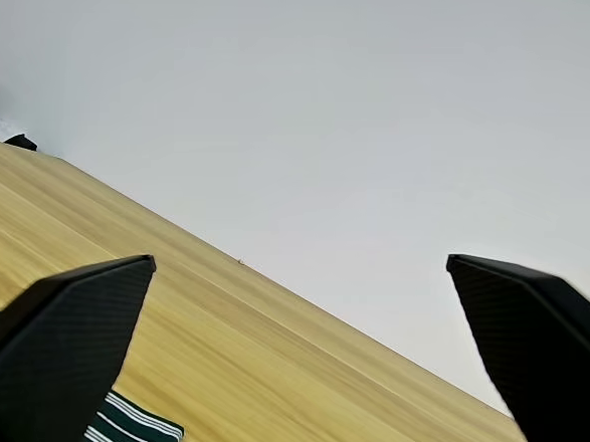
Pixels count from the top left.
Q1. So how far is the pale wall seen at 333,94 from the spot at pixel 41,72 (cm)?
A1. Approximately 98.9 cm

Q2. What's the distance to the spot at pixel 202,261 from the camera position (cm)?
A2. Approximately 73.7 cm

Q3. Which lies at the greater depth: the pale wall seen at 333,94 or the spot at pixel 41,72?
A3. The spot at pixel 41,72

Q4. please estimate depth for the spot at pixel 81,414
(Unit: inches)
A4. Approximately 2.5 in

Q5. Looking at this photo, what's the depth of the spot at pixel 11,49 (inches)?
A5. Approximately 42.6 in

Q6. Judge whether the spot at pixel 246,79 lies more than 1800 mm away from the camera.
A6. No

